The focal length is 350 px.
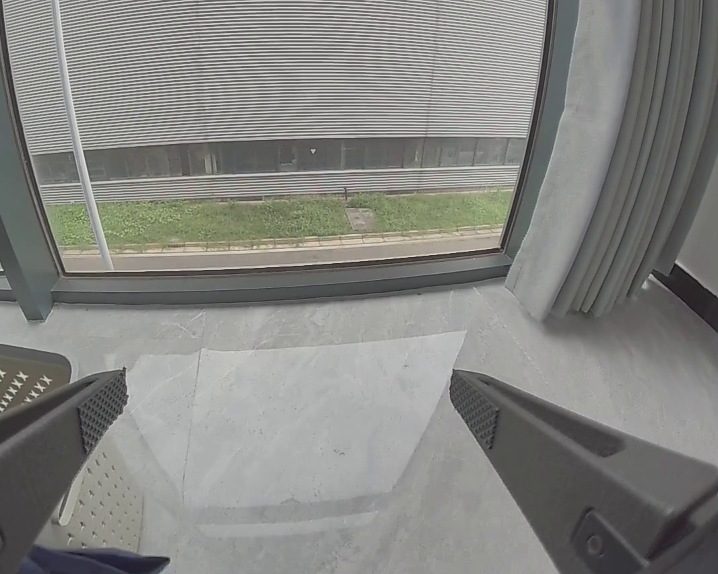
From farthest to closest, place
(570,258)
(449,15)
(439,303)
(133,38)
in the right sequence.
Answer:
1. (439,303)
2. (570,258)
3. (449,15)
4. (133,38)

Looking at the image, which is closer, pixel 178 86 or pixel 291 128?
pixel 178 86

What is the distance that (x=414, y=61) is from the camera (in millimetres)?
737

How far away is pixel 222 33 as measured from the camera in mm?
576

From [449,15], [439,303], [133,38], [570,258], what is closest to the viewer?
[133,38]

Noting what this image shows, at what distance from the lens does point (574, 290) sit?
3.001 ft

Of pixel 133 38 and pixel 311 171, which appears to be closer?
pixel 133 38

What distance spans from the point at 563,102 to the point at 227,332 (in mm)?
1071

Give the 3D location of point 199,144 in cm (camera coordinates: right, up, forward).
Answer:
(-37.1, 32.7, 71.5)

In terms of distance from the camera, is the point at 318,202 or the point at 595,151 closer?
the point at 595,151

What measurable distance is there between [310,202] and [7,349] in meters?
0.74

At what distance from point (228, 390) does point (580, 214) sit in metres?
0.88

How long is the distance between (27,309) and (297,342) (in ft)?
2.44

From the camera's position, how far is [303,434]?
2.236 feet

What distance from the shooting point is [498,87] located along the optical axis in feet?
2.75

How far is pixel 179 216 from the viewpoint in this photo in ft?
2.68

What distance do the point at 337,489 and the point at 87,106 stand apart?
0.96 metres

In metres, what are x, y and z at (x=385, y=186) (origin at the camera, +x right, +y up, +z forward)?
(0.077, 0.265, 0.929)

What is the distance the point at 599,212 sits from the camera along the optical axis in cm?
78.1

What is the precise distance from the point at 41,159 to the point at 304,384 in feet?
2.81

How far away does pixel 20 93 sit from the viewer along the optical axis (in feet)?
1.62

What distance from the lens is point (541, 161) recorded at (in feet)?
3.13

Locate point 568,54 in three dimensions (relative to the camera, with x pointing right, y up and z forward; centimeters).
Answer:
(58.7, 55.9, 74.3)
